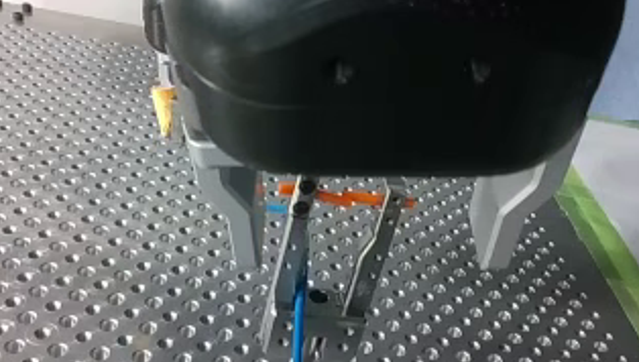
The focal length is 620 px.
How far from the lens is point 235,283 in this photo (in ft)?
1.217

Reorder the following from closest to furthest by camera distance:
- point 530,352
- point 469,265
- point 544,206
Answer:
point 530,352, point 469,265, point 544,206

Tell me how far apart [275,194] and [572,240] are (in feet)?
0.802

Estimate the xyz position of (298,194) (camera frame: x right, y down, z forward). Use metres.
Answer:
(-0.006, 0.003, 0.163)

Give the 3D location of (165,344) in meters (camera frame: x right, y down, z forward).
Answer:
(-0.081, 0.087, 0.323)

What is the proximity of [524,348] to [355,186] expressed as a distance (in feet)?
0.608

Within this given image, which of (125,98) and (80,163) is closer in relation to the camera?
(80,163)

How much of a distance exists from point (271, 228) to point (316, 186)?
0.265m

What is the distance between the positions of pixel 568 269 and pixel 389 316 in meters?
0.170

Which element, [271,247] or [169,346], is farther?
[271,247]

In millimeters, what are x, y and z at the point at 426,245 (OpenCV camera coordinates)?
(78, 47, 450)

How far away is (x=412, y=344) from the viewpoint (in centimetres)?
35.7

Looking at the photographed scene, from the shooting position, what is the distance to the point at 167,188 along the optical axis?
443mm

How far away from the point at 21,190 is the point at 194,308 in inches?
5.90

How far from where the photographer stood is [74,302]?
13.07 inches

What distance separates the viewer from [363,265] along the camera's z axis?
181mm

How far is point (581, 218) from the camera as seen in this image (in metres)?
0.536

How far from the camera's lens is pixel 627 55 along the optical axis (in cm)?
82.4

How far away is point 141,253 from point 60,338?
80mm

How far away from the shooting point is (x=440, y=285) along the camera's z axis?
1.353 ft

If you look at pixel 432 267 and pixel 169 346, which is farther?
pixel 432 267

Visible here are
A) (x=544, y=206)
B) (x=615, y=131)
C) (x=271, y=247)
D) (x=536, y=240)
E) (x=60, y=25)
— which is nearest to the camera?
(x=271, y=247)

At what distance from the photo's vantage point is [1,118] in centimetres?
47.6
